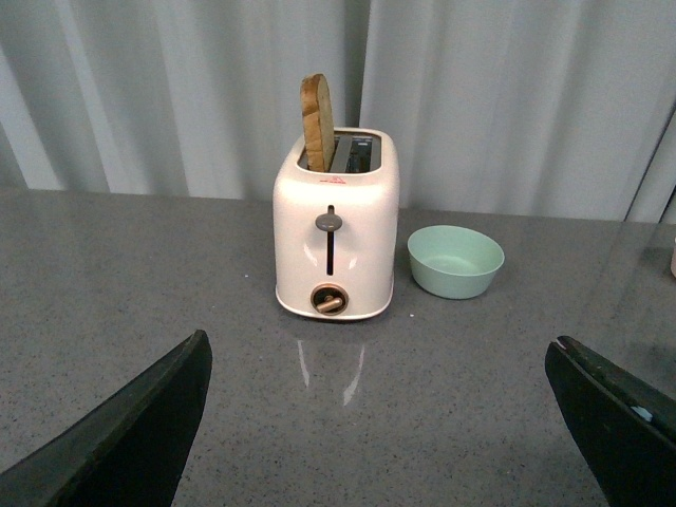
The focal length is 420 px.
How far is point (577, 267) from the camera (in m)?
0.593
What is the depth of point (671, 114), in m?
0.621
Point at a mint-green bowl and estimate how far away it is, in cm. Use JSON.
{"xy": [456, 261], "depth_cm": 58.3}
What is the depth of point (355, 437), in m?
0.350
